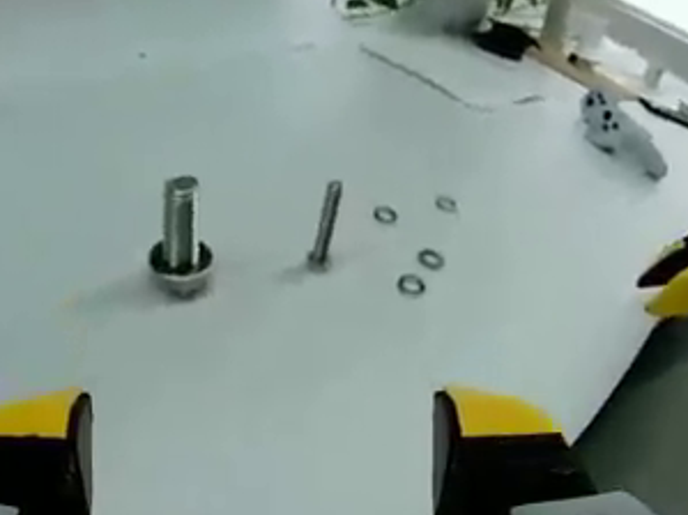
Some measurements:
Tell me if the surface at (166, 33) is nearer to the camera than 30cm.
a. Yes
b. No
b. No
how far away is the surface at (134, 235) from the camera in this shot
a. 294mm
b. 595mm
a. 294mm
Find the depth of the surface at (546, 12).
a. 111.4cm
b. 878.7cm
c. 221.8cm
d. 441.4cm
a. 111.4cm
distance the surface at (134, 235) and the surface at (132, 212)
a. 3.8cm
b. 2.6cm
b. 2.6cm
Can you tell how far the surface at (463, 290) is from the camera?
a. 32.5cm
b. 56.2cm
a. 32.5cm
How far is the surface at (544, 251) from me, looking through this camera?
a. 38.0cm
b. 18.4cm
a. 38.0cm
